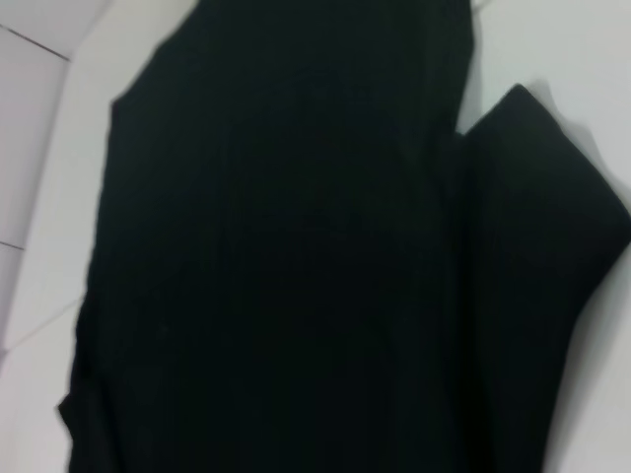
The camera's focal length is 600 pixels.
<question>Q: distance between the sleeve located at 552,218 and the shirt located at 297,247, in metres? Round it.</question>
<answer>0.17</answer>
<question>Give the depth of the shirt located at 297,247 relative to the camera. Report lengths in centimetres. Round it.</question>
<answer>40</answer>
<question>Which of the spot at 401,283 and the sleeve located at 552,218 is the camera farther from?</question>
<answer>spot at 401,283</answer>
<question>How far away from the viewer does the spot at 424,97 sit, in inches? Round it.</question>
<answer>14</answer>
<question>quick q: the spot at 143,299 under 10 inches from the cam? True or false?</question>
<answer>False.</answer>
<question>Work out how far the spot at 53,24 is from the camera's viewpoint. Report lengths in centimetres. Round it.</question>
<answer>105</answer>
